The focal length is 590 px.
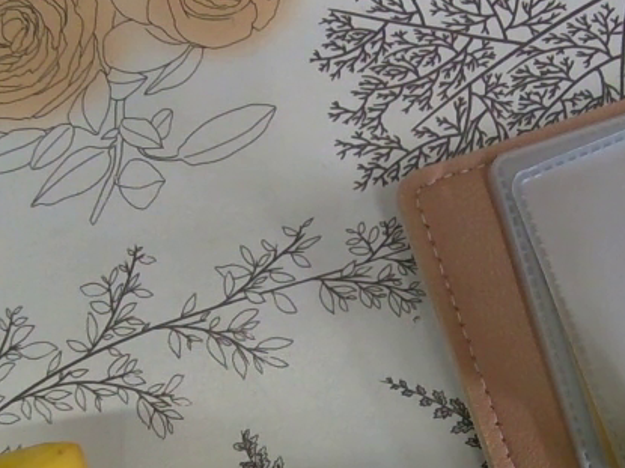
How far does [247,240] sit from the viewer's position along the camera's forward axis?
11.2 cm

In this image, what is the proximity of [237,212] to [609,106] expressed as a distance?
0.07m

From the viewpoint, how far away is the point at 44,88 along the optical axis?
0.12 m

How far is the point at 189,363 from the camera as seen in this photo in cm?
11.1

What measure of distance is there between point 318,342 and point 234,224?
0.089 feet

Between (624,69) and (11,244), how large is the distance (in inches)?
4.78

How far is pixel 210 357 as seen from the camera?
4.34 inches

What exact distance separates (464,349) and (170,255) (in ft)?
0.19

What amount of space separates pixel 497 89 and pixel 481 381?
0.177 feet

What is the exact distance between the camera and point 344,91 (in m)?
0.11

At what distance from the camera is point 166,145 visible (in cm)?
11.7

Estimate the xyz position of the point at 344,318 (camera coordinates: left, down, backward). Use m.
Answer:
(-0.006, 0.015, -0.107)

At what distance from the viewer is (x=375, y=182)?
109 millimetres

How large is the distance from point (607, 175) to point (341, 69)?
0.05m

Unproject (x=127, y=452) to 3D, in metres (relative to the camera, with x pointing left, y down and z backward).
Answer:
(0.034, 0.040, -0.111)

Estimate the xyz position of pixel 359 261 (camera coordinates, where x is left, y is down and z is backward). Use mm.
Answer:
(-9, 5, -108)

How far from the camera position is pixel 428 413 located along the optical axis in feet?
0.34

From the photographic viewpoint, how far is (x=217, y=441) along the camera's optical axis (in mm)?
108
